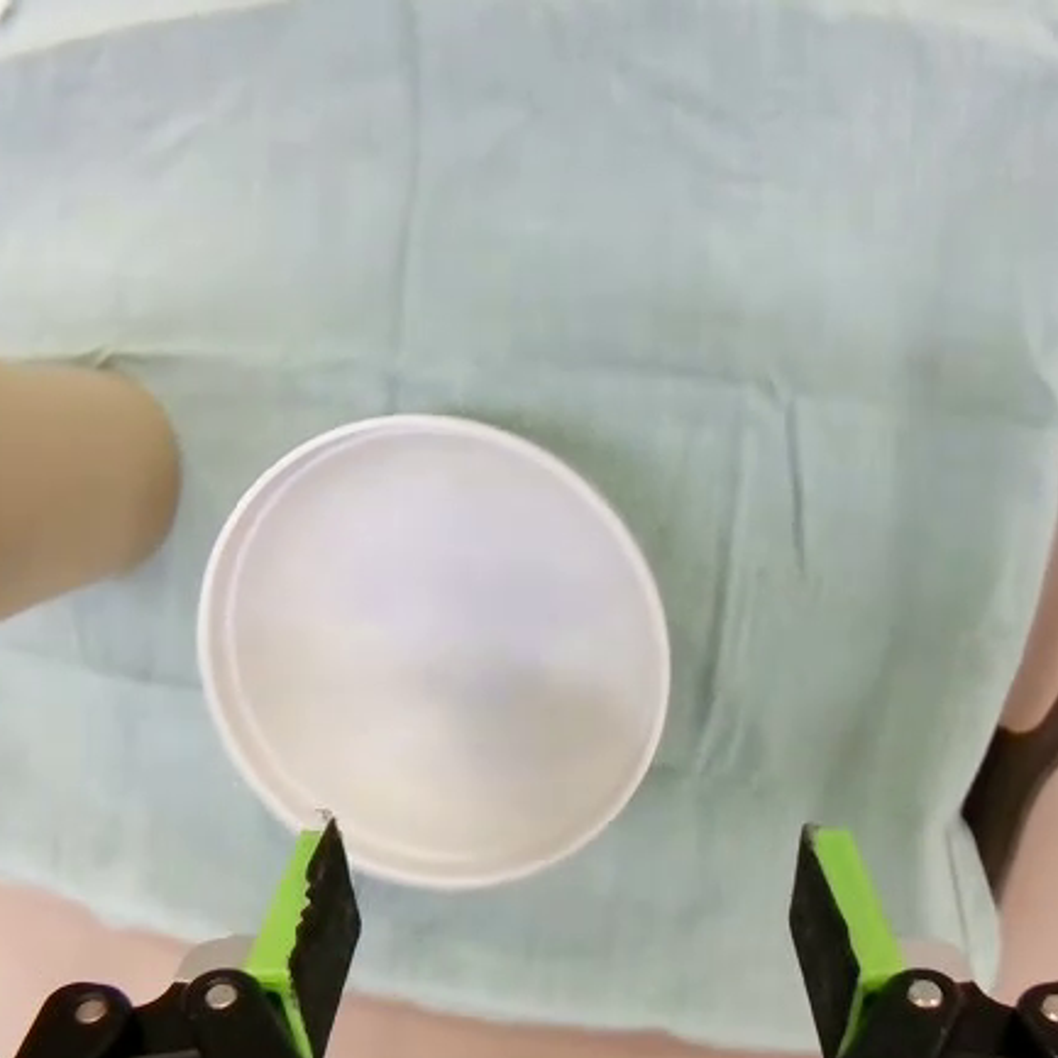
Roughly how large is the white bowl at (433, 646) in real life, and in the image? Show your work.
True size ≈ 11.4 cm
Edges: (432, 416), (432, 888)
Apparent size = 888 - 416 = 472 px
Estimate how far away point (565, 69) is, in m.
0.20
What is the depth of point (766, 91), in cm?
19.7
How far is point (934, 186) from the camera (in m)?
0.20
